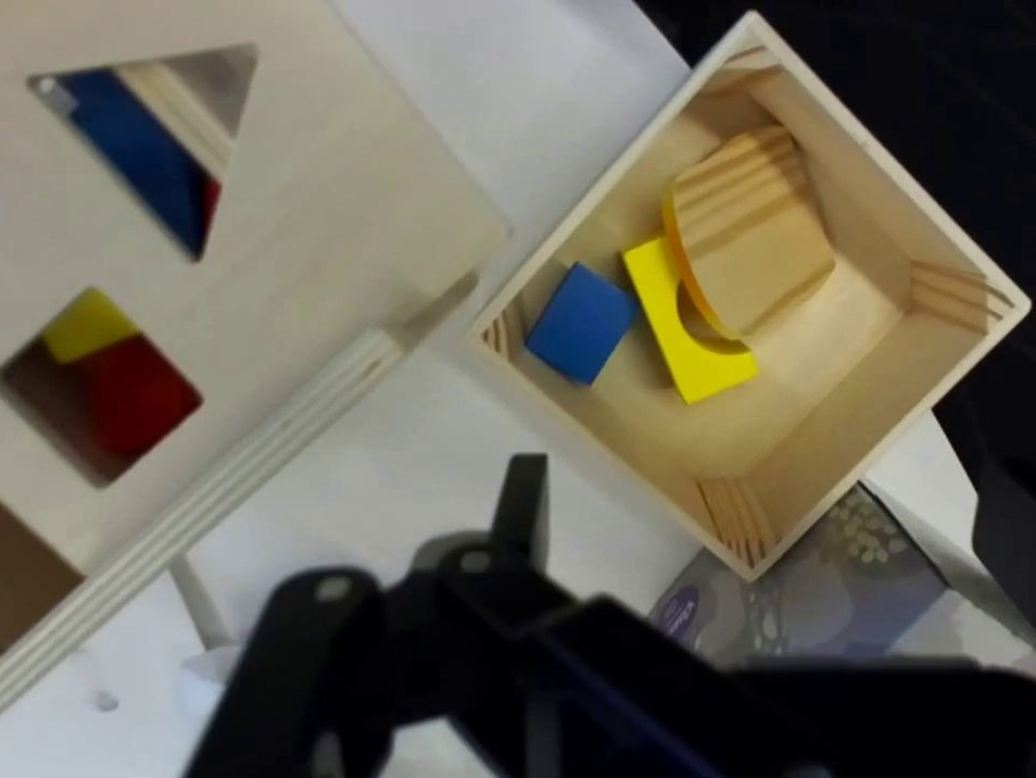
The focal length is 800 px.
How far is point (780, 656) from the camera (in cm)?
24.6
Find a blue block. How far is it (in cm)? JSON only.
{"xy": [588, 316], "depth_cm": 29.1}
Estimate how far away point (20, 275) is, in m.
0.172
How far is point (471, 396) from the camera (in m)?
0.320
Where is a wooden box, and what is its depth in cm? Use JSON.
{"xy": [742, 463], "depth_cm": 32.8}
